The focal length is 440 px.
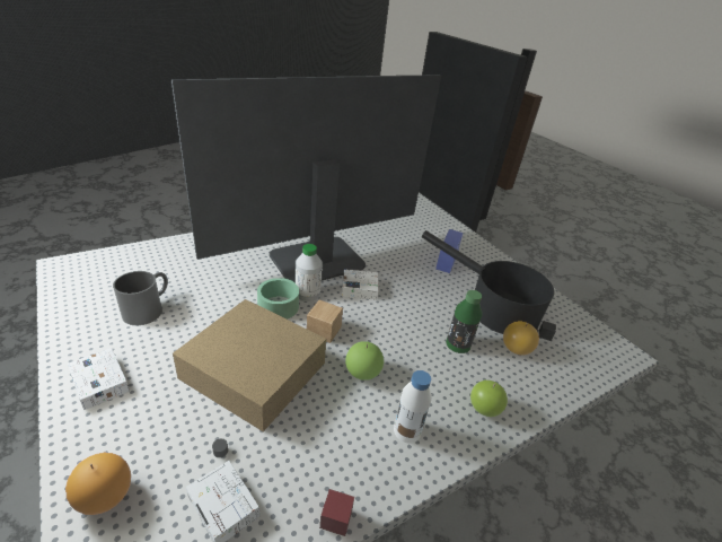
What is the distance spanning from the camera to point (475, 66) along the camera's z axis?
2.174m

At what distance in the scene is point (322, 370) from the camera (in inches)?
33.60

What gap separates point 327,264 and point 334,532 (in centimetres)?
64.7

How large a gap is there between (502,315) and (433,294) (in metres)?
0.186

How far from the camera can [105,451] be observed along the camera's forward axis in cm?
67.8

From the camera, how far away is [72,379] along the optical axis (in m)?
0.778

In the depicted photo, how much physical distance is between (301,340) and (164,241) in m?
0.576

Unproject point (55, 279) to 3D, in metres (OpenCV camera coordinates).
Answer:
(-0.695, 0.019, 0.992)

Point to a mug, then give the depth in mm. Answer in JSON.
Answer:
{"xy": [139, 303], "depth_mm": 872}

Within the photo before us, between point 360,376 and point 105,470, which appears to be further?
point 360,376

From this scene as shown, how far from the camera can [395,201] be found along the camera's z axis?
3.876ft

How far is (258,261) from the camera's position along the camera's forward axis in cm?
113.0

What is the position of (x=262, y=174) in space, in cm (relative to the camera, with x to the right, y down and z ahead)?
(-21.2, -20.7, 93.5)

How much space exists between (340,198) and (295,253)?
7.85 inches

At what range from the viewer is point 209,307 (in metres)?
0.968

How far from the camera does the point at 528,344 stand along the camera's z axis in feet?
2.972

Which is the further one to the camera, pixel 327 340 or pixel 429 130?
pixel 429 130

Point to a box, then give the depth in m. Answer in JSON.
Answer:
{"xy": [360, 285], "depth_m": 1.044}

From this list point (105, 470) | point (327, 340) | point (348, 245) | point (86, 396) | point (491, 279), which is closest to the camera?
point (105, 470)
